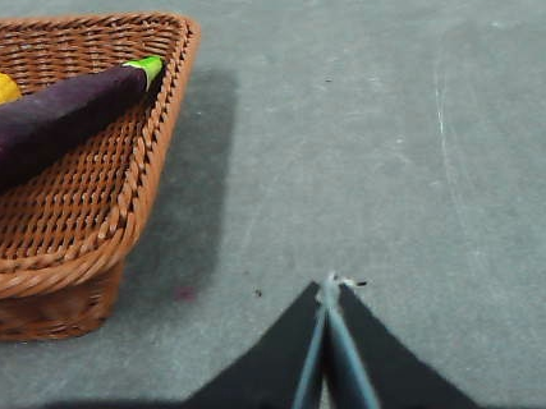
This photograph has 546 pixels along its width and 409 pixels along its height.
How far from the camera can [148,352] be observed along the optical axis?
0.892 ft

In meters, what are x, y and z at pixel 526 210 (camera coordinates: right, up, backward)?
(0.150, -0.004, -0.330)

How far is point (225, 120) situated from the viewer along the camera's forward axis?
438mm

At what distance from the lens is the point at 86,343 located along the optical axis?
279 millimetres

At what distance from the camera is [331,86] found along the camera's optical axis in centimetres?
47.5

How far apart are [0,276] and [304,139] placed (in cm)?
23.2

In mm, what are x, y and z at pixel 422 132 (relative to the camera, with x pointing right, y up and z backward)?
(108, 52, -408)

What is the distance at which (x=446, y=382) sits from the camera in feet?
0.28

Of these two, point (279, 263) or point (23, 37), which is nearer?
point (279, 263)

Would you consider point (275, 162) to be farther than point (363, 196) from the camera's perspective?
Yes

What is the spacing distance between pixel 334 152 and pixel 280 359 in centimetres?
31.0

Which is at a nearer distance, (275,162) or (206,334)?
(206,334)

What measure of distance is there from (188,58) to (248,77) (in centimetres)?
11.7

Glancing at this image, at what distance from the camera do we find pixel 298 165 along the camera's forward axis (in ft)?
1.26

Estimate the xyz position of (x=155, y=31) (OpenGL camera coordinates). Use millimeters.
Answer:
(-88, 131, -441)

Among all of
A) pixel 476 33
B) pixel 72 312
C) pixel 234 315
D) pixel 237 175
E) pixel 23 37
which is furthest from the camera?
pixel 476 33

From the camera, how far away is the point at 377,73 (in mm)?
491

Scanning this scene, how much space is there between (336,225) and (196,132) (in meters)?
0.15

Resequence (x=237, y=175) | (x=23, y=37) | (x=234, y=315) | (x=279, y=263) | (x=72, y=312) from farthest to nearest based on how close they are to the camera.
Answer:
(x=23, y=37) > (x=237, y=175) > (x=279, y=263) > (x=234, y=315) > (x=72, y=312)

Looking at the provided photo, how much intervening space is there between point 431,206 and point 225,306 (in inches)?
5.39

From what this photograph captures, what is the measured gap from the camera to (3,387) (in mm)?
262

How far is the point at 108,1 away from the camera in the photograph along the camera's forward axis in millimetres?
673
